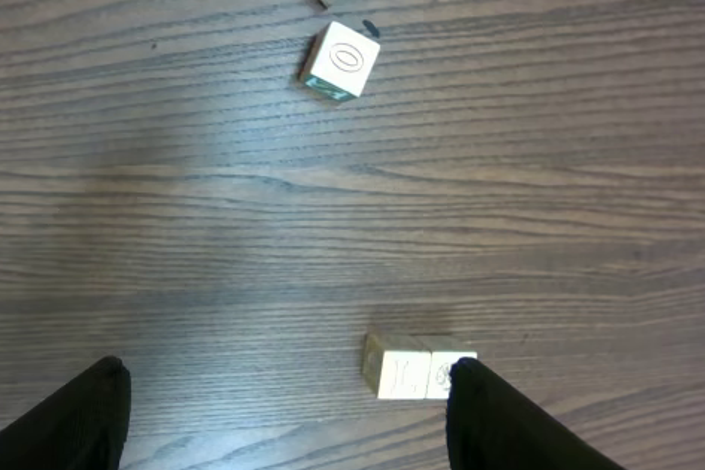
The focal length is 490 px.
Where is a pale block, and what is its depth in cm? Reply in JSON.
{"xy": [345, 52], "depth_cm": 25.5}
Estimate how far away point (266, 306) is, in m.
0.29
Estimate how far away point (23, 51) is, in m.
0.25
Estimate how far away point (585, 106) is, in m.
0.32
